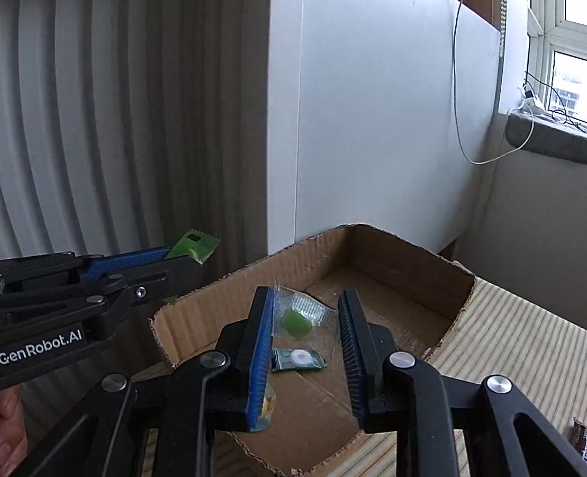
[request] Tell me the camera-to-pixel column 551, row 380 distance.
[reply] 22.6 cm
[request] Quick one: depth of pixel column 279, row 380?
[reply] 25.5 cm
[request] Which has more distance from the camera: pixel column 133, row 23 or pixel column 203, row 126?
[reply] Pixel column 203, row 126
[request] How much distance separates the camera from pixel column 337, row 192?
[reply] 36.1 cm
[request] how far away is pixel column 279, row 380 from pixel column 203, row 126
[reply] 27.5 cm
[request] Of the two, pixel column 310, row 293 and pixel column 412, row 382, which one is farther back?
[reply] Pixel column 310, row 293
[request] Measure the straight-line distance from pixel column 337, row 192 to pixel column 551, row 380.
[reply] 31.6 cm
